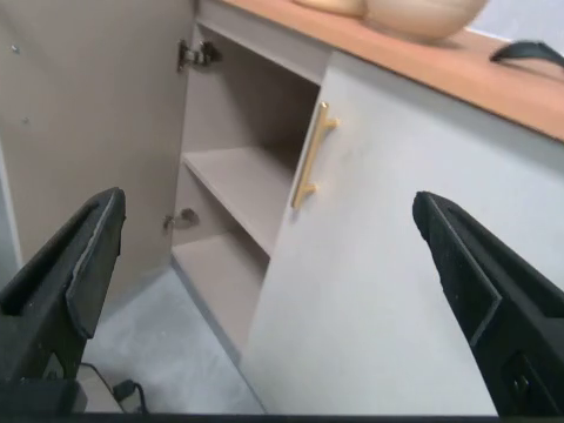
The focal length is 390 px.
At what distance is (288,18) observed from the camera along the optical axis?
480mm

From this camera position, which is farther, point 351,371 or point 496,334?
point 351,371

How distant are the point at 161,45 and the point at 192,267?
538mm

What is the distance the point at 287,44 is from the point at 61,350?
1.679 feet

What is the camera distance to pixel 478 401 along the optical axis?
15.43 inches

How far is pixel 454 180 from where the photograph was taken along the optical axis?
37.1 cm

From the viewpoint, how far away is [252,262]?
102.6 cm

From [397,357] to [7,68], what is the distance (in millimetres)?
727

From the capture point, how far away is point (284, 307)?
2.076ft

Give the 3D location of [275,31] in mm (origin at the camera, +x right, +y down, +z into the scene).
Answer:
(-9, -250, 528)

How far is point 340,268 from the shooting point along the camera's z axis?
1.681 ft

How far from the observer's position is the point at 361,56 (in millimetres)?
408

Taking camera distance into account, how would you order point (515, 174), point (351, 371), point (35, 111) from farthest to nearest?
point (35, 111) > point (351, 371) > point (515, 174)

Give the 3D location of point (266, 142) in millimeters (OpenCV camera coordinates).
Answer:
(-42, -179, 1000)

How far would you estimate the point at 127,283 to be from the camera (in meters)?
1.007

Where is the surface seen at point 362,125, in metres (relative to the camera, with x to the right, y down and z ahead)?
(0.090, -0.097, 0.440)

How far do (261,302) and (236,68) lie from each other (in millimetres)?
505

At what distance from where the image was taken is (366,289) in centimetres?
48.3

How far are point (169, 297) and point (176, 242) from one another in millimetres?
165

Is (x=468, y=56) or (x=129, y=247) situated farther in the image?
(x=129, y=247)

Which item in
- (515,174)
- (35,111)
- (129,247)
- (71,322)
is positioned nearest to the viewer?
(71,322)

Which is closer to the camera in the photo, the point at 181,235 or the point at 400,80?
the point at 400,80

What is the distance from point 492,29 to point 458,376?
741 millimetres
